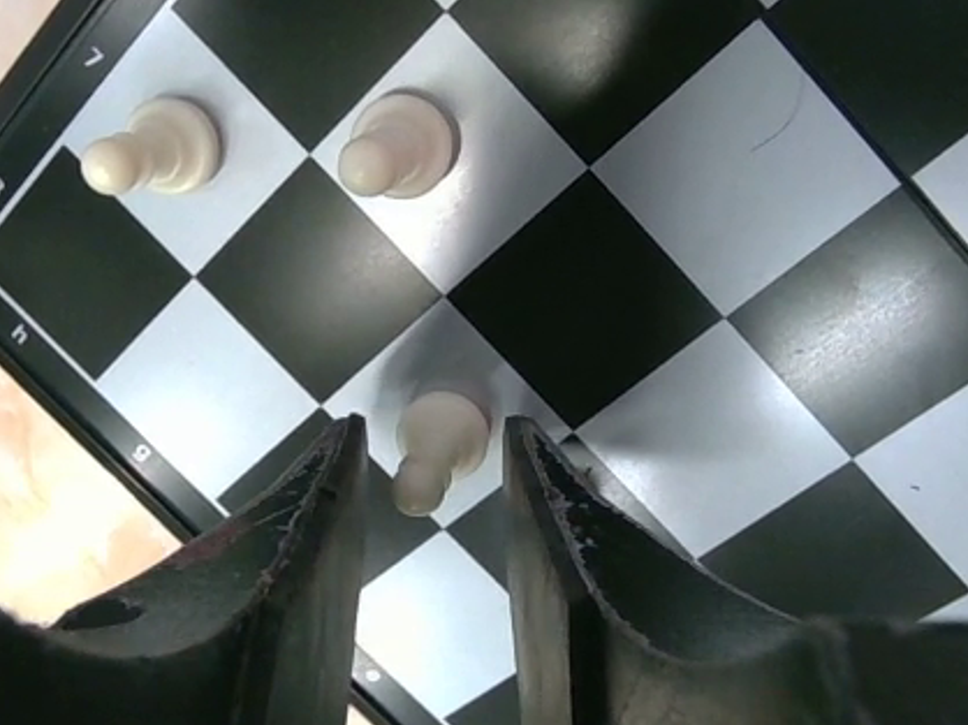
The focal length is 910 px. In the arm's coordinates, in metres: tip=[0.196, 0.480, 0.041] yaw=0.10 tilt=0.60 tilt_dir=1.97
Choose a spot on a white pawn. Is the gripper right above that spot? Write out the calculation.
White pawn: at (167, 154)
Spot straight below the gripper: (437, 433)
Offset right in the picture ≈ -0.042 m
Offset up in the picture ≈ 0.045 m
Picture right, in the arm's axes = (cos(yaw), sin(yaw)) = (cos(0.10), sin(0.10)) = (0.995, 0.100)
Picture up, in the arm's axes = (-sin(yaw), cos(yaw)) = (-0.100, 0.995)
Move = offset right × picture right + offset up × picture up = -0.042 × (0.995, 0.100) + 0.045 × (-0.100, 0.995) = (-0.046, 0.041) m
New position = tip + move = (0.196, 0.480) + (-0.046, 0.041) = (0.150, 0.521) m
Length of the move = √((-0.046)² + 0.041²) = 0.062 m
Lined up (within 0.02 m)? 0.062 ≥ 0.02, so no
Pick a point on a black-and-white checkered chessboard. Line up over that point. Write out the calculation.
Black-and-white checkered chessboard: at (807, 45)
Spot straight below the gripper: (437, 433)
Offset right in the picture ≈ 0.052 m
Offset up in the picture ≈ 0.062 m
Picture right, in the arm's axes = (cos(yaw), sin(yaw)) = (cos(0.10), sin(0.10)) = (0.995, 0.100)
Picture up, in the arm's axes = (-sin(yaw), cos(yaw)) = (-0.100, 0.995)
Move = offset right × picture right + offset up × picture up = 0.052 × (0.995, 0.100) + 0.062 × (-0.100, 0.995) = (0.046, 0.067) m
New position = tip + move = (0.196, 0.480) + (0.046, 0.067) = (0.242, 0.547) m
Length of the move = √(0.046² + 0.067²) = 0.081 m
Lined up before moving (within 0.02 m)? 0.081 ≥ 0.02, so no
